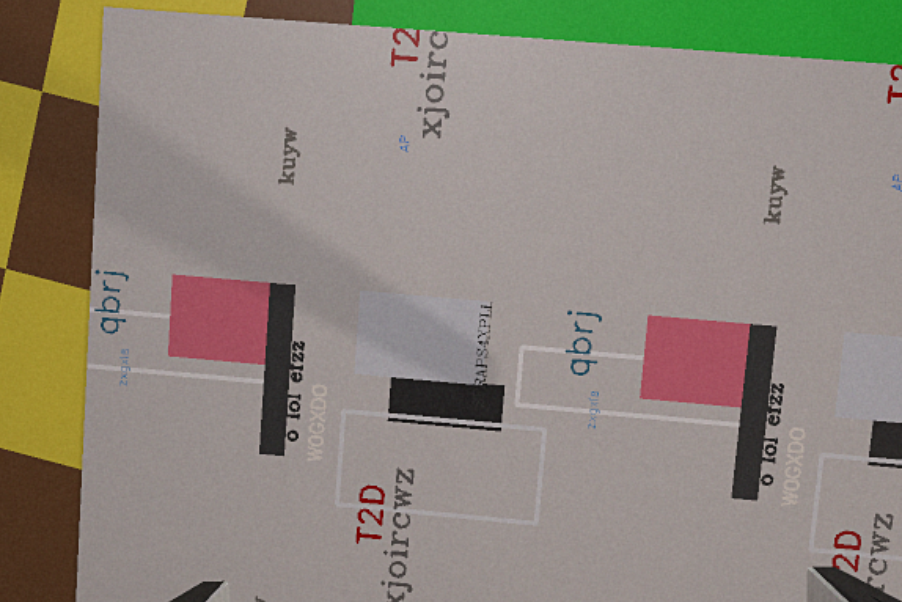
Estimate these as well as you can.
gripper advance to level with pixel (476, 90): 4cm
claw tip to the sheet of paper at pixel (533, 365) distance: 6cm
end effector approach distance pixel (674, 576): 4cm
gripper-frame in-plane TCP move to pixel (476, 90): Left: 1cm; up: 10cm
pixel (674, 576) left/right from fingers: Right: 4cm
